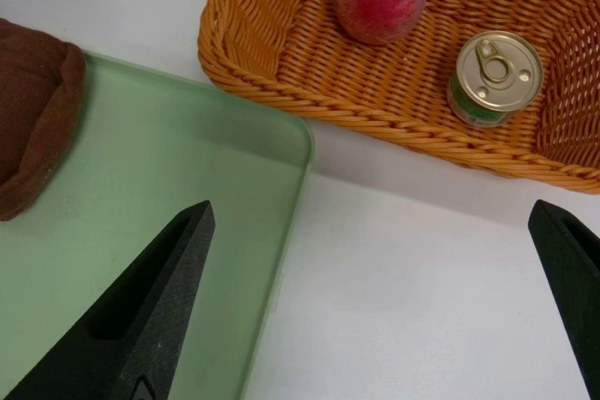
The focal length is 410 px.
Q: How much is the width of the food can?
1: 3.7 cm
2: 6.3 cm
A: 2
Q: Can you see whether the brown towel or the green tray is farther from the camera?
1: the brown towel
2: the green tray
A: 2
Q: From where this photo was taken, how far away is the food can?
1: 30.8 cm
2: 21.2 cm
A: 1
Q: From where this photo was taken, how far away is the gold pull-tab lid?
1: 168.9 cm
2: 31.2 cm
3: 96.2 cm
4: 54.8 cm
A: 2
